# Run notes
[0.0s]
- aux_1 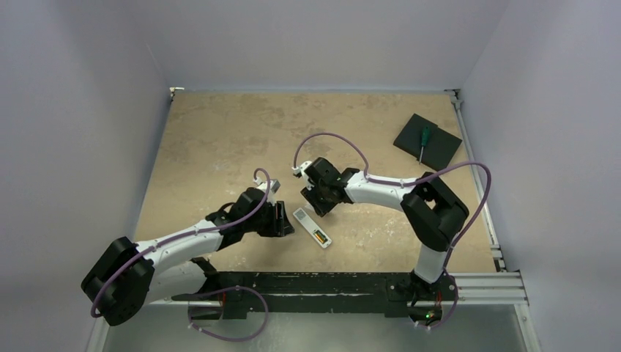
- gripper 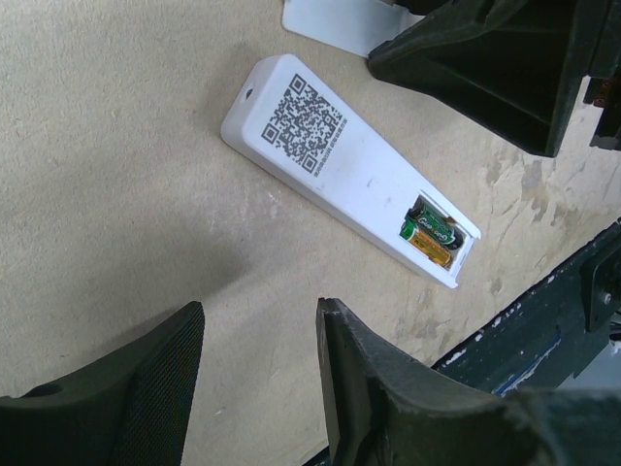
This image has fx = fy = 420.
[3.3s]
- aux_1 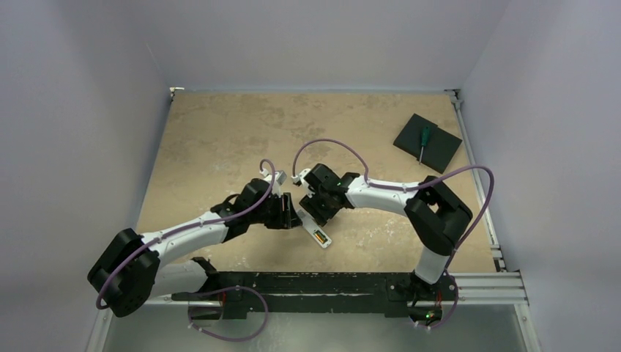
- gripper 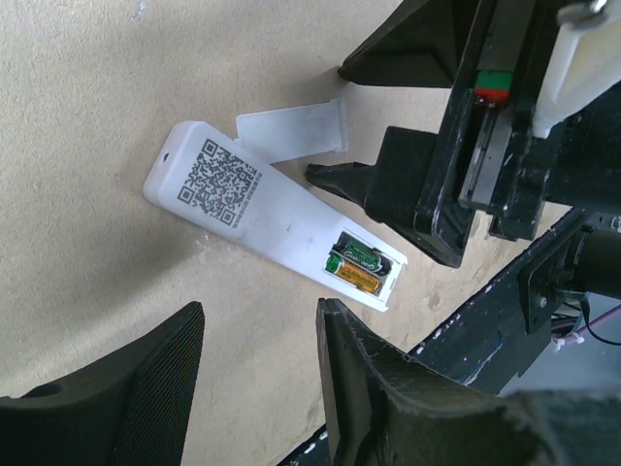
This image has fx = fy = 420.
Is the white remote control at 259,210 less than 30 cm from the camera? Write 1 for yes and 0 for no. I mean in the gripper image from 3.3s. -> 1
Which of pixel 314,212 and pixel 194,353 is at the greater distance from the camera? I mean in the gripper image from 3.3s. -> Pixel 314,212
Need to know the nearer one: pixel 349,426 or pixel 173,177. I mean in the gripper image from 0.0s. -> Pixel 349,426
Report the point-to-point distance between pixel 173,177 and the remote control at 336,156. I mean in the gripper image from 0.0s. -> 6.1 cm
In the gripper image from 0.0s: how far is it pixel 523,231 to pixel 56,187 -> 28.4 cm
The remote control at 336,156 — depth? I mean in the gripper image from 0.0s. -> 16.0 cm
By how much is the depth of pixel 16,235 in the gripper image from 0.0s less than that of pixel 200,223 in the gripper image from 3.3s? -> 3.7 cm
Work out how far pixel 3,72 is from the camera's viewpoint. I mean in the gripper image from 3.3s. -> 12.7 cm
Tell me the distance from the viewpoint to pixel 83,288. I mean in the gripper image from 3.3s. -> 15.4 cm
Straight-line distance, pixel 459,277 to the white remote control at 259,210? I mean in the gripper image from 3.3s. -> 20.6 cm
